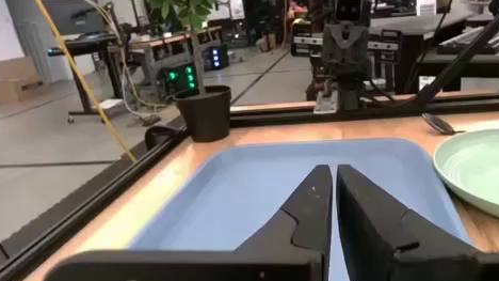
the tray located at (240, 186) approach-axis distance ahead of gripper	13.9 in.
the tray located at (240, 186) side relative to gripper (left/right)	Left.
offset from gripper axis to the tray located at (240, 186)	4.0 in left; 8.0 in down.
